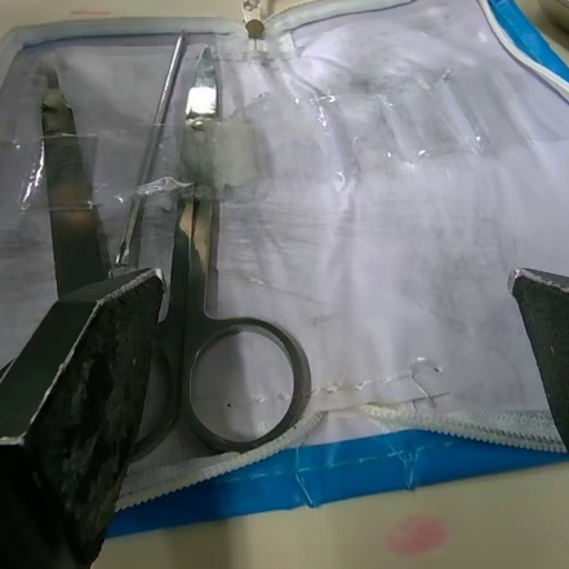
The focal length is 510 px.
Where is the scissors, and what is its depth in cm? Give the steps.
Location: (190, 330)
Edges: (162, 323), (301, 348)
Size in pixels = √((301 - 162)² + (348 - 323)²) = 141 px
Physical size ≈ 2.8 cm
Distance = focal length · physical size / size in pixels = 510 · 2.8 / 141 = 10.1 cm
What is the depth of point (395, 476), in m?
0.08
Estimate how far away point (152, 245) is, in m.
0.11
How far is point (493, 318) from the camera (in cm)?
9.9
